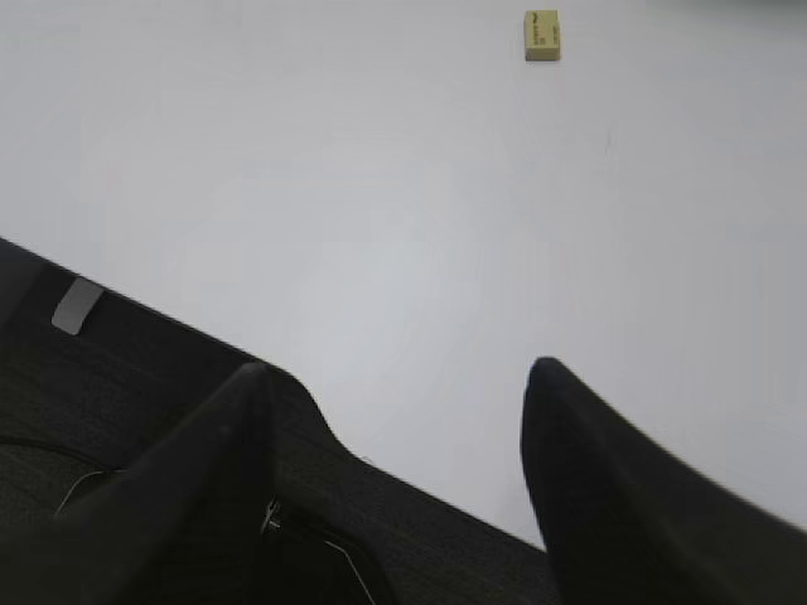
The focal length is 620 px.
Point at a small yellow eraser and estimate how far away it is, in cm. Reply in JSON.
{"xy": [542, 25], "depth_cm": 40.4}
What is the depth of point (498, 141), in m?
0.385
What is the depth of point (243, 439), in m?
0.100
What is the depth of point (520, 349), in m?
0.333
